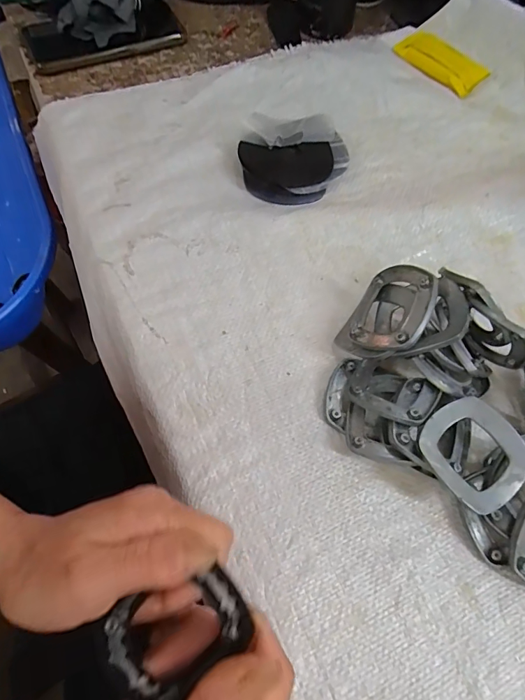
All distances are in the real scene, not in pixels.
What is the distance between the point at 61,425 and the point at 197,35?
46.5 cm

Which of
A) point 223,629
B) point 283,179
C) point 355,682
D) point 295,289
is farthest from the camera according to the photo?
point 283,179

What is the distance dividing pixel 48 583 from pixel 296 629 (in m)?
0.14

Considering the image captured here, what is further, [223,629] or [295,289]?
[295,289]

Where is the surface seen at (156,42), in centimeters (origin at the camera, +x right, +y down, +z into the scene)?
(-11.6, -33.6, 45.8)

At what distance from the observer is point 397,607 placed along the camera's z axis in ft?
0.80

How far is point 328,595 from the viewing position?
24.6cm

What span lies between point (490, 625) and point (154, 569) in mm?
202

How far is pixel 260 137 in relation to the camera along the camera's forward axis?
1.246 ft

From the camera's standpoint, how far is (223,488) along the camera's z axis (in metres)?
0.27

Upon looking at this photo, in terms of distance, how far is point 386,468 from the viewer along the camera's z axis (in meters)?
0.28

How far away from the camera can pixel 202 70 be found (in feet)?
1.48

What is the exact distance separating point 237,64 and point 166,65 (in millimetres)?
77

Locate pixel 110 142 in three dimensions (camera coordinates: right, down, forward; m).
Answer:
(-0.144, -0.196, 0.396)

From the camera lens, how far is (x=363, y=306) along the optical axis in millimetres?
309

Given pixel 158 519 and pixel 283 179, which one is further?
pixel 283 179

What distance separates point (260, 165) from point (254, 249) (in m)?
0.09

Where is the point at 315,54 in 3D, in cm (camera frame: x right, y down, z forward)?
(6.0, -32.9, 46.7)

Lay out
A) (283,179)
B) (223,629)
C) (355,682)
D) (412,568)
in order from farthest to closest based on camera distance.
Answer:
(283,179) > (412,568) > (355,682) > (223,629)

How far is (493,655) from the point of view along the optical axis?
0.24 meters

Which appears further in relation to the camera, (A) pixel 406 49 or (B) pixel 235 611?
(A) pixel 406 49

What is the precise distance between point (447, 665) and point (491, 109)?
49.8 cm

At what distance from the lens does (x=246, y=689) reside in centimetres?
16.2
